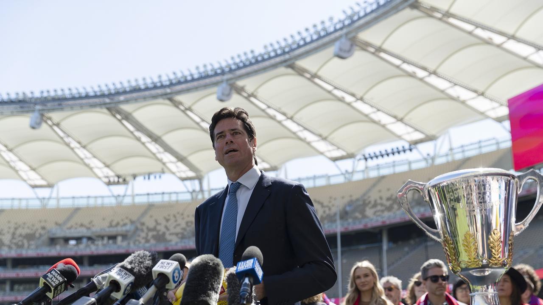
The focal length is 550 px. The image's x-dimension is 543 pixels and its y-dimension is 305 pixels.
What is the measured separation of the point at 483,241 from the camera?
7.91 ft

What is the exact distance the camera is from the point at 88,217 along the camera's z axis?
126 ft

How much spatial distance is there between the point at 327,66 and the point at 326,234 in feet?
40.3

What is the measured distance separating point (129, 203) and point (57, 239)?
5236 millimetres

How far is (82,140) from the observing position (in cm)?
3138

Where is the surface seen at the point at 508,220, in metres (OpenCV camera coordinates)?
(1.06, 0.30, 2.48)

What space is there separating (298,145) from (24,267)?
19.3 meters

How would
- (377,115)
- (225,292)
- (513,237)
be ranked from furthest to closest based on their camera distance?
(377,115) → (513,237) → (225,292)

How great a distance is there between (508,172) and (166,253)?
115 ft

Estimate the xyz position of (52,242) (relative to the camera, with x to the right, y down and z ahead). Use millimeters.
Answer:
(-14665, 6045, 37188)

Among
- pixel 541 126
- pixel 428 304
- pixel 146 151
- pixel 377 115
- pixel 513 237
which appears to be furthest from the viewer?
pixel 146 151

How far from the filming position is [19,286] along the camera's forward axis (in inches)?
1310

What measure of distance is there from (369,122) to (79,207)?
2212 centimetres

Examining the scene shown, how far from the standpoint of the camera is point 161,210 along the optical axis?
3794cm

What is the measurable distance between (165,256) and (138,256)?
37356 mm

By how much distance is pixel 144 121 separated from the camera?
2931 cm

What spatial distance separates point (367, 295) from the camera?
4988mm

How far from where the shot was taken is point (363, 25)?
20.7 m

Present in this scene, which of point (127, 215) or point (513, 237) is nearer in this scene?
point (513, 237)

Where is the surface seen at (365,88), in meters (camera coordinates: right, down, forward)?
(4.27, -2.89, 25.06)

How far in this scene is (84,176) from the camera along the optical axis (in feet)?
122

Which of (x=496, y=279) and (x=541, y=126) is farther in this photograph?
(x=541, y=126)

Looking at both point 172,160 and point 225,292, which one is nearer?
point 225,292
